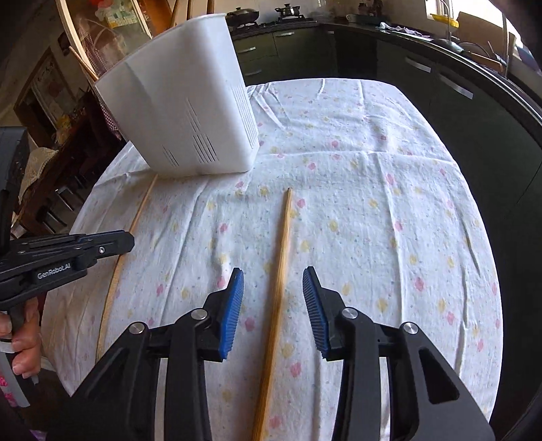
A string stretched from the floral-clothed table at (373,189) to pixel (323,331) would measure 141 millimeters.
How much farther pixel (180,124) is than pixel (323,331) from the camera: 99 millimeters.
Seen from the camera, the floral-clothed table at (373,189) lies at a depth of 168 millimeters.
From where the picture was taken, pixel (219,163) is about 207 millimeters away.
